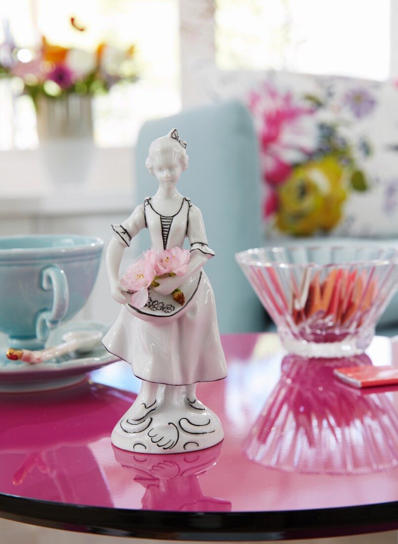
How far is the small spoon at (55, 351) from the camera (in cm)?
68.3
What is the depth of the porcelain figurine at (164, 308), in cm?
49.7
